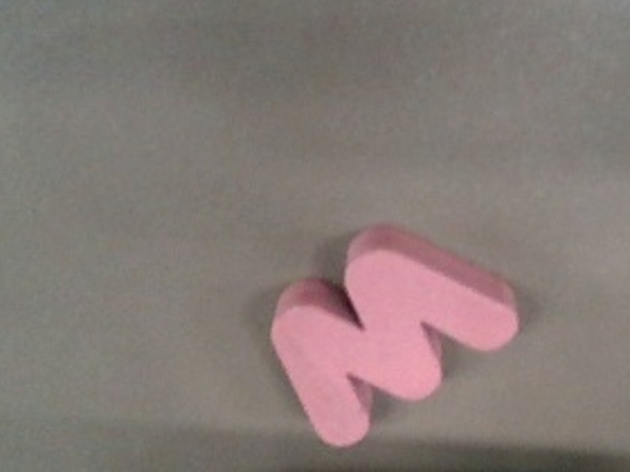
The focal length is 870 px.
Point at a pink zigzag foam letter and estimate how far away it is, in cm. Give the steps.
Position in the image: (343, 351)
Edges: (294, 381), (470, 264)
Apparent span = √((470 − 294)² + (381 − 264)²) = 211 px
True span ≈ 3.1 cm
Depth = focal length × true span / apparent span = 870 × 3.1 / 211 = 12.8 cm
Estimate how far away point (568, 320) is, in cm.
13.2
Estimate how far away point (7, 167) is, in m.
0.123
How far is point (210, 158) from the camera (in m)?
0.122
